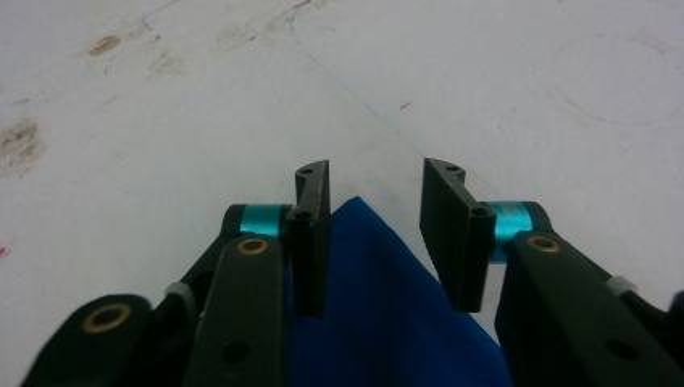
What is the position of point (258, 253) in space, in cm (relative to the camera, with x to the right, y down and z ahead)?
(-1.6, 1.2, 6.8)

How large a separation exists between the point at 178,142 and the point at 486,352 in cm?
14.1

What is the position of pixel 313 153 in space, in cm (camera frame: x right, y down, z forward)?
(-1.1, -1.6, 14.1)

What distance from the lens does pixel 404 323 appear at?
0.11 meters

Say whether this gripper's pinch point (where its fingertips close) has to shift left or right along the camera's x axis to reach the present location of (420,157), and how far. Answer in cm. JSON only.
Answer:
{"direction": "right", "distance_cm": 2.2}

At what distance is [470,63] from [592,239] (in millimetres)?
87

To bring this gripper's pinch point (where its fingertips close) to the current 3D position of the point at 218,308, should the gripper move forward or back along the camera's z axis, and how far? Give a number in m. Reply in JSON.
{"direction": "back", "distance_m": 0.057}

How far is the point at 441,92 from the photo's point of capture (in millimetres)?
149

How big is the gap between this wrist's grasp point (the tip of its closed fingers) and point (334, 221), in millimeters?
12

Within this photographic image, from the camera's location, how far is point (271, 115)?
0.15 metres

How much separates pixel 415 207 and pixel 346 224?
0.091 ft

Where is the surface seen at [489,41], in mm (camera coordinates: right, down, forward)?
(68, -70, 161)

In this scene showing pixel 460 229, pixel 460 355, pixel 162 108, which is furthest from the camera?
pixel 162 108

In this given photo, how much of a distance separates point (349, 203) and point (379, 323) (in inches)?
1.67

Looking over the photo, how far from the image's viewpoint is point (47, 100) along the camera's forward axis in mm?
170

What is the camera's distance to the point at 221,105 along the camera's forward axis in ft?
0.52

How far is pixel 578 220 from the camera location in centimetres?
11.9

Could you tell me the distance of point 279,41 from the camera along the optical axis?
174 mm

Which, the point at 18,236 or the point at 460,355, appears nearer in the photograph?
the point at 460,355

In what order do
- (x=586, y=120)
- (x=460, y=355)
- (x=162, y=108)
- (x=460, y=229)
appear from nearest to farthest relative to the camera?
(x=460, y=229) → (x=460, y=355) → (x=586, y=120) → (x=162, y=108)

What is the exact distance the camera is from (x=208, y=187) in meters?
0.14

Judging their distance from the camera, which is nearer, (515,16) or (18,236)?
(18,236)

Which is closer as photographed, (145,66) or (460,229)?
(460,229)

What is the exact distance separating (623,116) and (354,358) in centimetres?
13.6

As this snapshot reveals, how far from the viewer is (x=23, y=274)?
12.9 cm

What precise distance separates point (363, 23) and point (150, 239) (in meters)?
0.14

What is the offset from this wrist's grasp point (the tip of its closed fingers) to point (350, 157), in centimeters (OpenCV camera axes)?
(-0.5, -2.1, 2.7)
